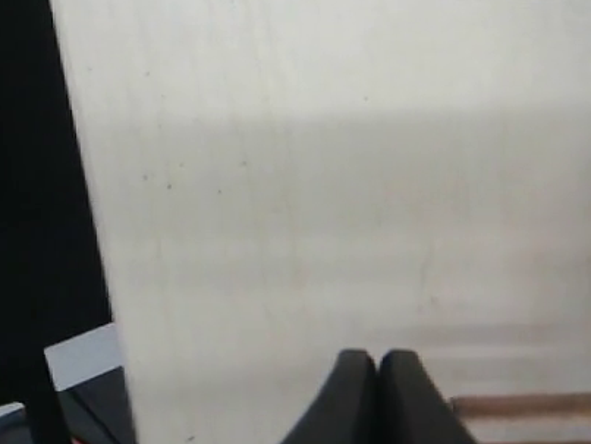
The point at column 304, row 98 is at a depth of six inches.
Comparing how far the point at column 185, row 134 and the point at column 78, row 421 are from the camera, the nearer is the point at column 185, row 134.
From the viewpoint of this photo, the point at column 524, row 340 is seven inches away.
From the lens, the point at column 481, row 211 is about six inches away.
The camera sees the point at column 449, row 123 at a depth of six inches.
